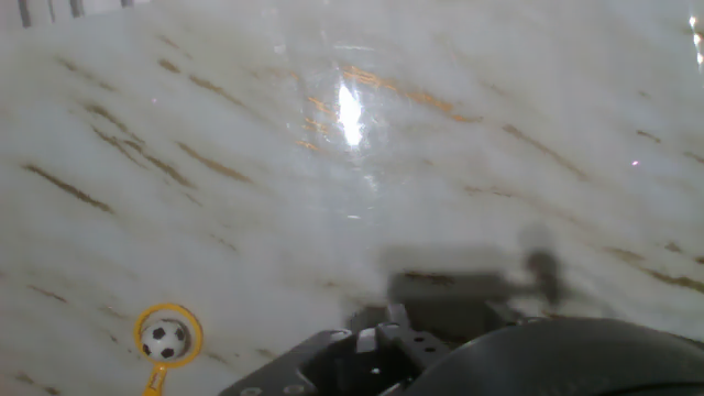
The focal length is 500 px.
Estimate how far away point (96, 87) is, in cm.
46.1
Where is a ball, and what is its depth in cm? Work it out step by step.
Pixel: (165, 336)
Edges: (142, 341), (187, 341)
Apparent size = 187 - 142 = 45 px
Real size: about 4.2 cm
Distance = focal length * real size / apparent size = 500 * 4.2 / 45 = 46.7 cm
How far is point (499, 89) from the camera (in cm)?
45.0
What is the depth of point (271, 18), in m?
0.454
